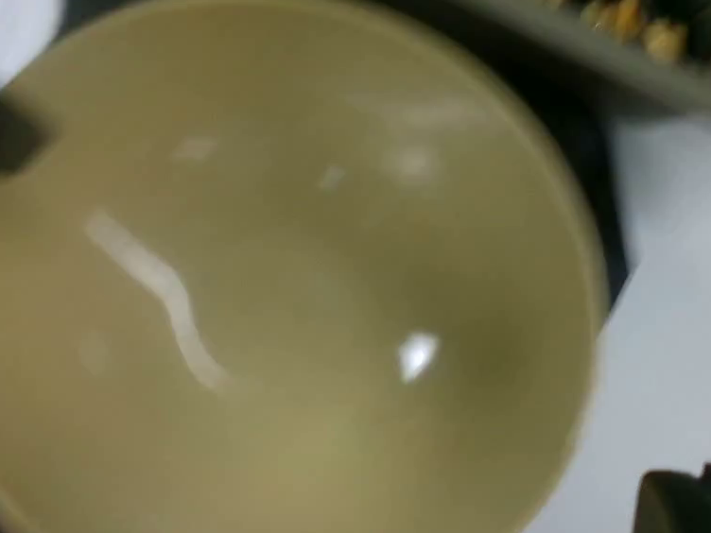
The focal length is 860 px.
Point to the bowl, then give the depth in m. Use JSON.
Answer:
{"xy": [255, 303], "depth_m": 0.362}

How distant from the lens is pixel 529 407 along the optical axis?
299 millimetres

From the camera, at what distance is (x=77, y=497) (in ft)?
0.970

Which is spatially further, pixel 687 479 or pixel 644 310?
pixel 644 310

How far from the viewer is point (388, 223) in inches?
13.61

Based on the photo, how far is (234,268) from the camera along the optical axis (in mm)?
361

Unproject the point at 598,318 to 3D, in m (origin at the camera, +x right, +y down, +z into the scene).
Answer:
(0.083, 0.017, 0.288)

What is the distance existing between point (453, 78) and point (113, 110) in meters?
0.122

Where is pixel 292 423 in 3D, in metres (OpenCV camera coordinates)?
(-0.025, 0.064, 0.346)

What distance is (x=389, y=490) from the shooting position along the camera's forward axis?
315 millimetres

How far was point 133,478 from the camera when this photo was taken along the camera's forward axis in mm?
314

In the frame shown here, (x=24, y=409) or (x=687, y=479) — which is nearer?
(x=687, y=479)

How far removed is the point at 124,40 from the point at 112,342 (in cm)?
11.4

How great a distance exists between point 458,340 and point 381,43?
0.116 meters

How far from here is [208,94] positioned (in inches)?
12.71

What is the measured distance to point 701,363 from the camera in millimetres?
376

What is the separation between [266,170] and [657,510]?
0.877ft
